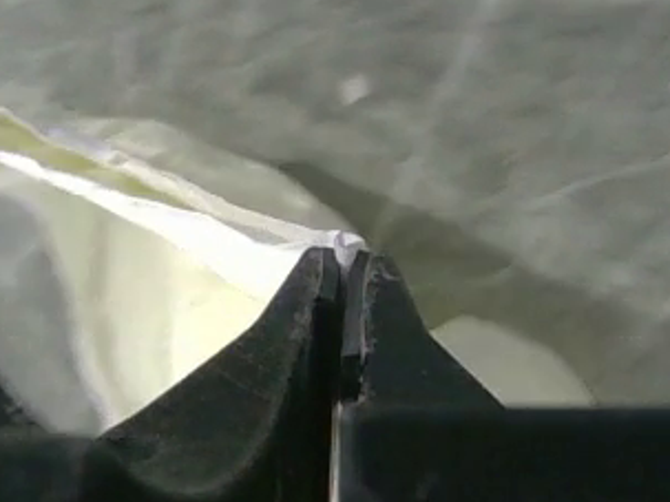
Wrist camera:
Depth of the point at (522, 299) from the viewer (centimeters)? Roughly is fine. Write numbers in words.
twenty-three centimetres

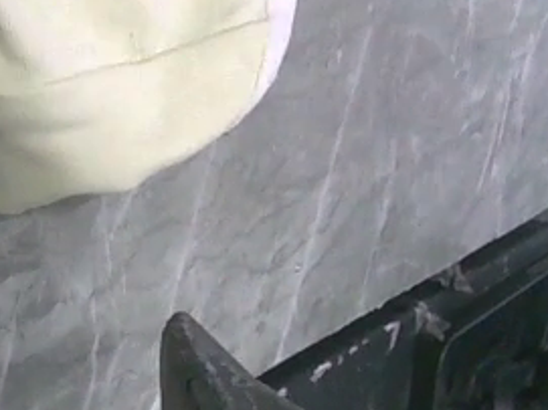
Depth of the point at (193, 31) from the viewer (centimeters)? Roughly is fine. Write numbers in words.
fifteen centimetres

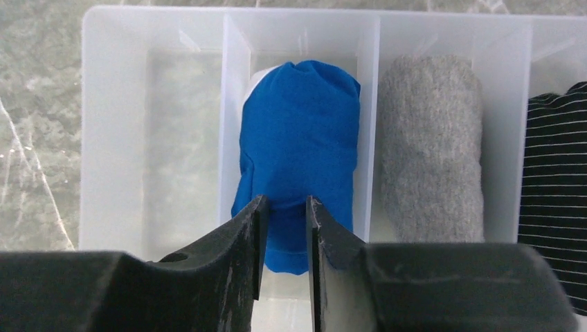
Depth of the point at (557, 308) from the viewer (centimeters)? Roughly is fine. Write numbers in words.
three centimetres

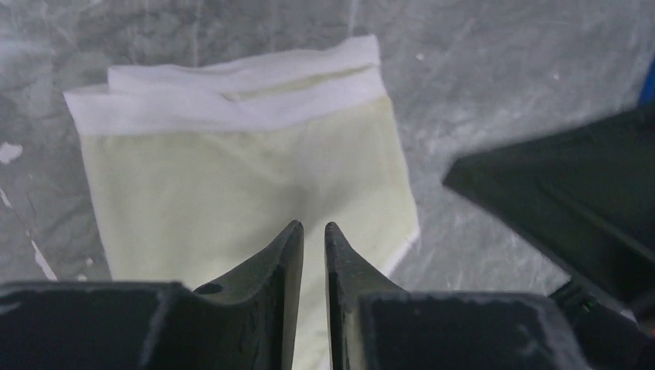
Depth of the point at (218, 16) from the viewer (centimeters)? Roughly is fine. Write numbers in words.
fifteen centimetres

